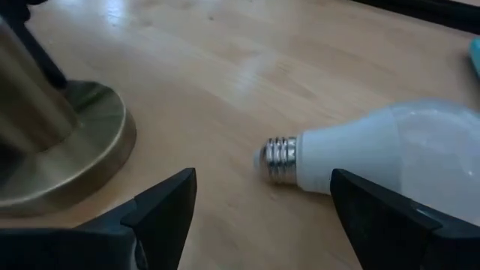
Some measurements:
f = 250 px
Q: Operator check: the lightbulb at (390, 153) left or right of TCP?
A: right
